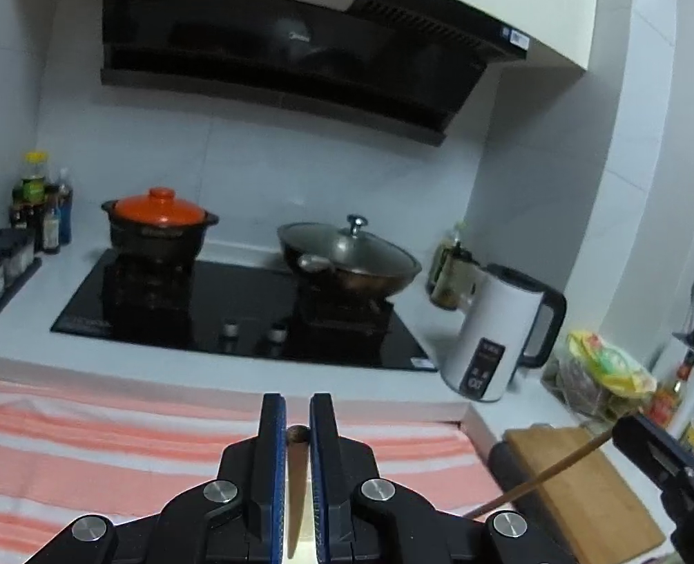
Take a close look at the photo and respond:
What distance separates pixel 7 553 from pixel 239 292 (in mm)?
734

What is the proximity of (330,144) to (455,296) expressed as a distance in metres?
0.562

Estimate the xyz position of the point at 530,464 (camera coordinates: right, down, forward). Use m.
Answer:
(0.307, 0.289, 0.605)

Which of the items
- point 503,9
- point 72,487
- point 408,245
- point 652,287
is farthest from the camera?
point 408,245

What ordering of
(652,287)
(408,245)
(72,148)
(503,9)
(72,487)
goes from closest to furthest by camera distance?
(72,487), (503,9), (652,287), (72,148), (408,245)

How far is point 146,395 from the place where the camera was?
0.592 meters

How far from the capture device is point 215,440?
58.3cm

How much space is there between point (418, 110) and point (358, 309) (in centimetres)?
53.8

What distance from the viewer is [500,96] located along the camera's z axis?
114.5cm

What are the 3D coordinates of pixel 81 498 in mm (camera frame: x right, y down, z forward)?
(-324, 272, 407)

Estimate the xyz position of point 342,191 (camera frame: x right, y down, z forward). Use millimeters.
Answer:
(-9, -251, 1176)

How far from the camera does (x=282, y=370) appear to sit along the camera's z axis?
2.373 ft

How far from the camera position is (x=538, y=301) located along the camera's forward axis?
2.430ft

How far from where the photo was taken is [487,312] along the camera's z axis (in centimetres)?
75.6

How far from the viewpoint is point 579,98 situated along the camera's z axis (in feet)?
2.764

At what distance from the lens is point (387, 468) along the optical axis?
63.5 centimetres

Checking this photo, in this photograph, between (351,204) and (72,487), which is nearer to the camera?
(72,487)

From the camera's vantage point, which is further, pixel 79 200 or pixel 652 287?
pixel 79 200

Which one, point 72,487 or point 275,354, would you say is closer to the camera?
point 72,487

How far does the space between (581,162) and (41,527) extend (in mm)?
1164

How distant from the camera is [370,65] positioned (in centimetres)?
89.8

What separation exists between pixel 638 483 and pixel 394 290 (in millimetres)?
670

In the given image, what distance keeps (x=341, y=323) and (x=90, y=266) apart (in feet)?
1.988
